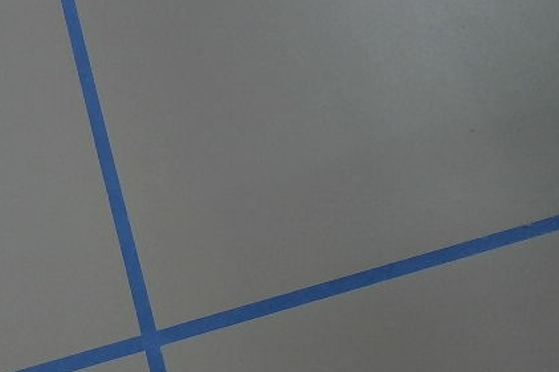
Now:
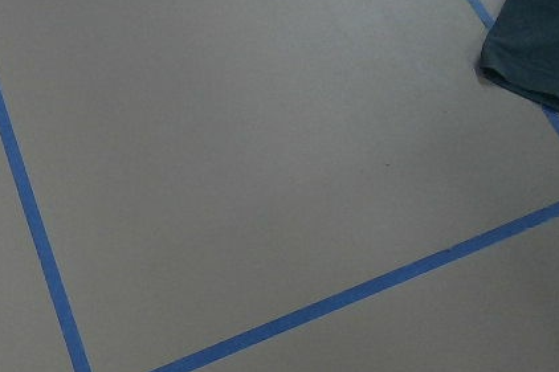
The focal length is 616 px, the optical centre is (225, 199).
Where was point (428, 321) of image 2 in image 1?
[497, 296]
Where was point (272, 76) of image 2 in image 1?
[359, 25]
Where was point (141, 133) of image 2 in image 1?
[218, 73]
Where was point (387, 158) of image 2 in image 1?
[472, 124]
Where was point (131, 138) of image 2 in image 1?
[208, 78]
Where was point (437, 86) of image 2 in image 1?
[534, 53]
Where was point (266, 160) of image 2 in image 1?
[345, 114]
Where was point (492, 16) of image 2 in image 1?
out of view
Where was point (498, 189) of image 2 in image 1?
out of view
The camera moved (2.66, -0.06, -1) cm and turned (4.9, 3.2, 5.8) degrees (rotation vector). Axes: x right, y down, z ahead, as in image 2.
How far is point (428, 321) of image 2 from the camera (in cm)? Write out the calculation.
In image 1: (497, 296)
Lens distortion: small
Without the rotation = (497, 296) rotated by (-4.9, -3.2, -5.8) degrees = (472, 322)
Disparity in x = 472 - 428 = 44 px
Pixels from centre = 472 - 225 = 247 px
Depth = (focal length · move right - pixels from centre · move ahead) / disparity = (616 · 2.66 - 247 · (-1)) / 44 = (1638.56 - (-247)) / 44 = 1885.56 / 44 = 42.9 cm
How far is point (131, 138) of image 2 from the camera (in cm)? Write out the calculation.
In image 1: (208, 78)
Lens distortion: small
Without the rotation = (208, 78) rotated by (-4.9, -3.2, -5.8) degrees = (165, 136)
Disparity in x = 165 - 131 = 34 px
Pixels from centre = 165 - 225 = -60 px
Depth = (focal length · move right - pixels from centre · move ahead) / disparity = (616 · 2.66 - (-60) · (-1)) / 34 = (1638.56 - 60) / 34 = 1578.56 / 34 = 46.4 cm
